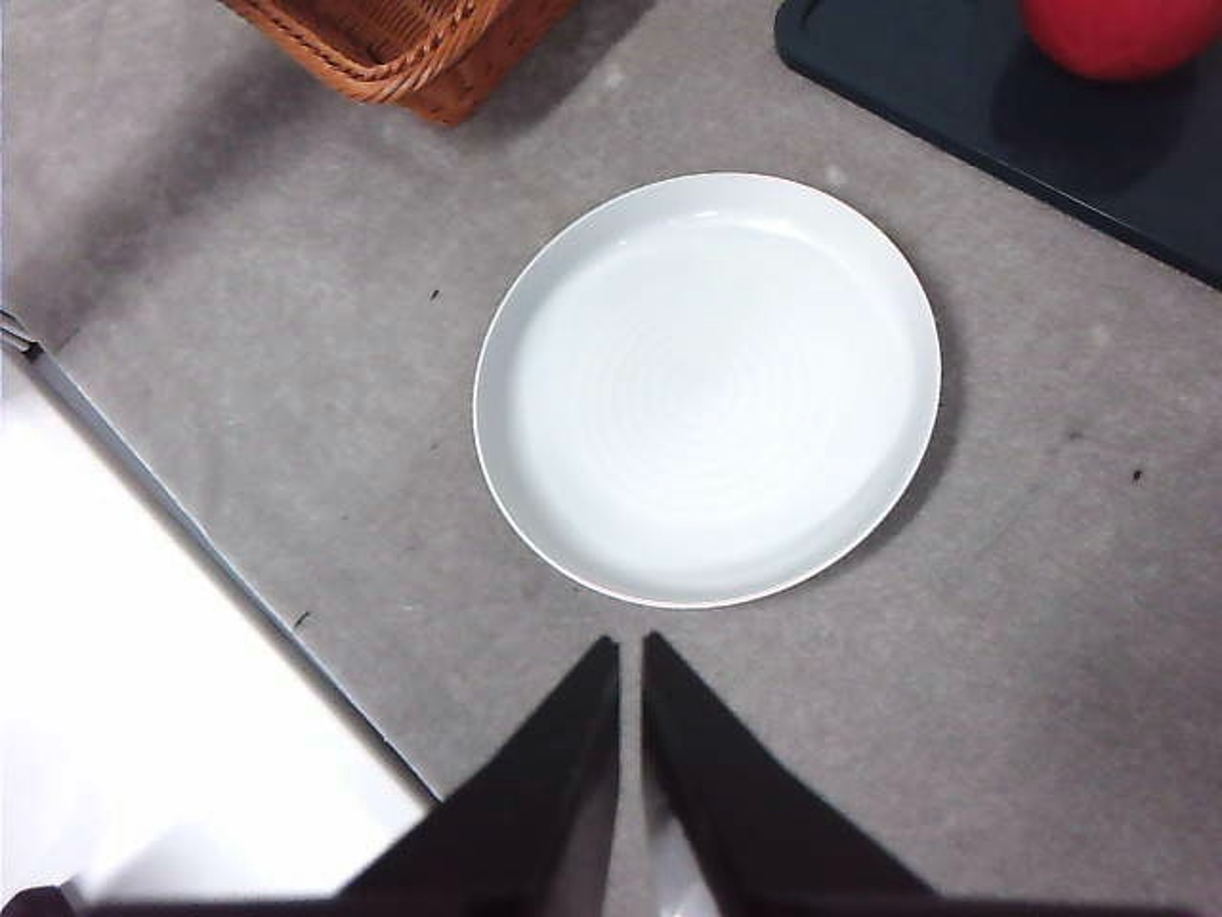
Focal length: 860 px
Does the plate at x=707, y=383 measure less than 29 cm from side to side? True or false?
true

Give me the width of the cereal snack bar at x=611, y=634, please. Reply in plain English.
No cereal snack bar in view, so I can't say.

